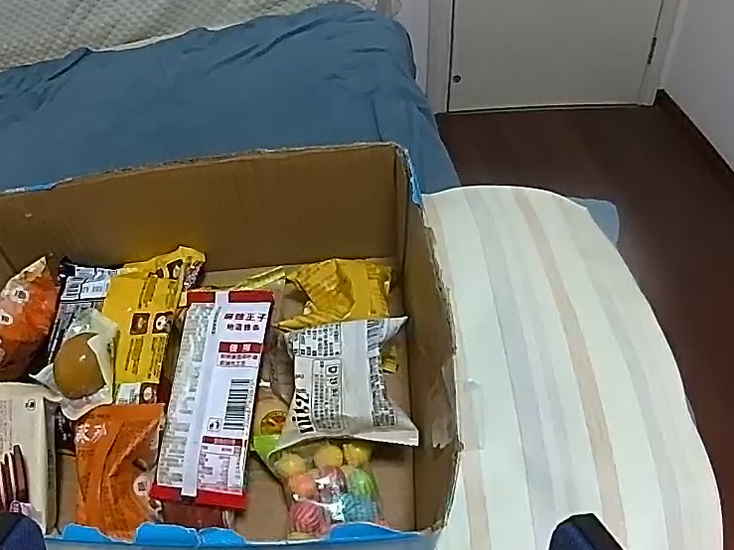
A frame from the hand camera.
[request] Looking from the camera, where would a wedge on the long red-and-white packet near x=215, y=399 stop it from drifting sideways into the white Franzzi packet near x=16, y=439, left or right?
[reply] Left.
[request] To decrease the gap between the white Franzzi packet near x=16, y=439 and the long red-and-white packet near x=215, y=399 by moving only the white Franzzi packet near x=16, y=439, do I sweep it right or left in the image?
[reply] Right.
